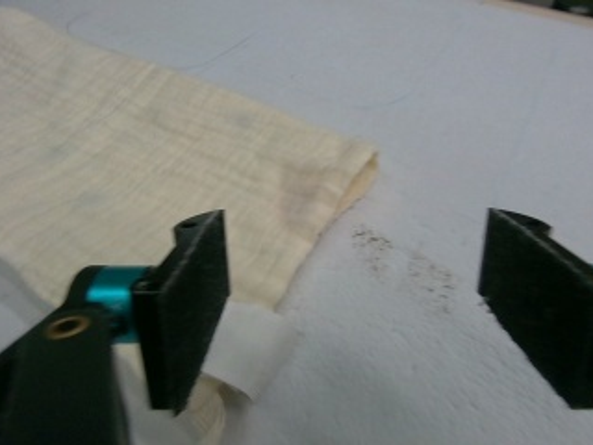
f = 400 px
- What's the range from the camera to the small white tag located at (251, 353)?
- Maybe 141mm.
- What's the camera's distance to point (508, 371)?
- Around 140mm.
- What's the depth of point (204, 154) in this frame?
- It's about 213mm away.
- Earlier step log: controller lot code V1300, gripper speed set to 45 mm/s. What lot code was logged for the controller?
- V1300
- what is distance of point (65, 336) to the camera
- Maybe 62mm.
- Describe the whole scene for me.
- A cream-colored folded cloth lies on a light grey-white surface, with some dark smudges on the surface beside it. Two black gripper fingers come in from the left and right, and the left one has a shiny teal part. Near the left finger there's a small white piece of material by the cloth's edge.
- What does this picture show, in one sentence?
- A wrist-camera view of a black gripper open over a pale surface with a cream cloth lying on it.
